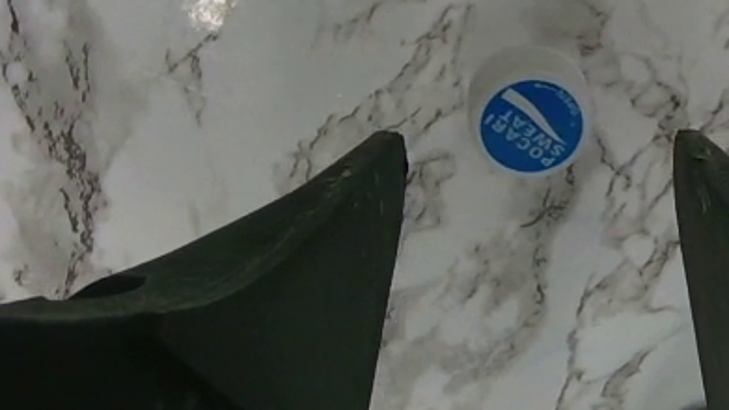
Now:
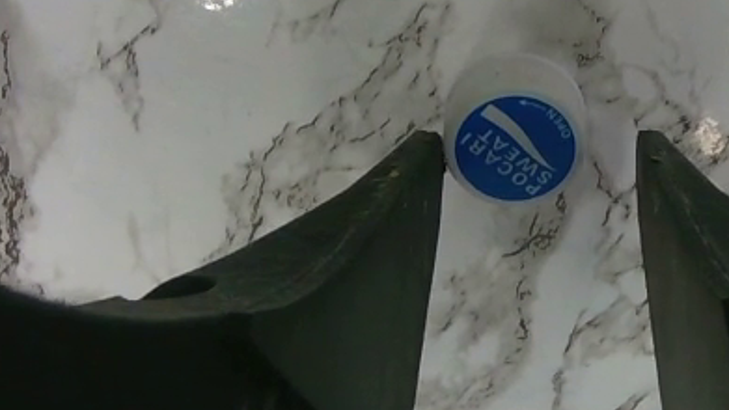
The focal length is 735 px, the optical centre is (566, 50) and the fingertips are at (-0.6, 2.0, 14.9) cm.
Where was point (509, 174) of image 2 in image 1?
[527, 148]
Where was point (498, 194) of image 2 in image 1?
[518, 167]
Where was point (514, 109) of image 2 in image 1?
[530, 91]
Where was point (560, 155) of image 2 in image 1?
[570, 130]
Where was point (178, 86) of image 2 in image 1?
[235, 87]
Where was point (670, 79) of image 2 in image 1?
[660, 63]
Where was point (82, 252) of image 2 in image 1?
[149, 238]
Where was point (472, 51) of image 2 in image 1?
[491, 45]
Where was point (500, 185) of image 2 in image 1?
[519, 158]
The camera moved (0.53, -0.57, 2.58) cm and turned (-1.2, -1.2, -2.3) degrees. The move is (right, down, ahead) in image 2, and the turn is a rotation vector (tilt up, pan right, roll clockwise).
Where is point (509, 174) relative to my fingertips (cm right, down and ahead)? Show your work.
In image 1: (527, 148)
Lens distortion: small
Corrected for the turn = (527, 148) rotated by (1.2, 1.2, 2.3) degrees = (539, 131)
Parallax in y = 131 - 174 = -43 px
Pixels from centre = 131 - 50 = 81 px
Depth = (focal length × move down - pixels from centre × move ahead) / parallax = (735 × (-0.57) - 81 × 2.58) / (-43) = (-418.95 - 208.98) / (-43) = -627.93 / (-43) = 14.6 cm
Right of the camera = (x - centre x) × depth / focal length = (509 - 566) × 14.6 / 735 = -1.1 cm
Down from the camera = (y - centre y) × depth / focal length = (174 - 50) × 14.6 / 735 = 2.5 cm
Offset = (right, down, depth) - fingertips = (-1.1, 2.5, 14.6) - (-0.6, 2.0, 14.9) = (-0.5, 0.5, -0.3) cm
Is that point where the fingertips would close? yes
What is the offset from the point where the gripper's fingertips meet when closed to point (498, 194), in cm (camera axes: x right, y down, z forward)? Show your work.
In image 1: (518, 167)
Lens distortion: small
Corrected for the turn = (518, 167) rotated by (1.2, 1.2, 2.3) degrees = (529, 149)
Parallax in y = 149 - 194 = -45 px
Pixels from centre = 149 - 50 = 99 px
Depth = (focal length × move down - pixels from centre × move ahead) / parallax = (735 × (-0.57) - 99 × 2.58) / (-45) = (-418.95 - 255.42) / (-45) = -674.37 / (-45) = 15.0 cm
Right of the camera = (x - centre x) × depth / focal length = (498 - 566) × 15.0 / 735 = -1.4 cm
Down from the camera = (y - centre y) × depth / focal length = (194 - 50) × 15.0 / 735 = 2.9 cm
Offset = (right, down, depth) - fingertips = (-1.4, 2.9, 15.0) - (-0.6, 2.0, 14.9) = (-0.8, 0.9, 0.1) cm
Is that point where the fingertips would close? yes
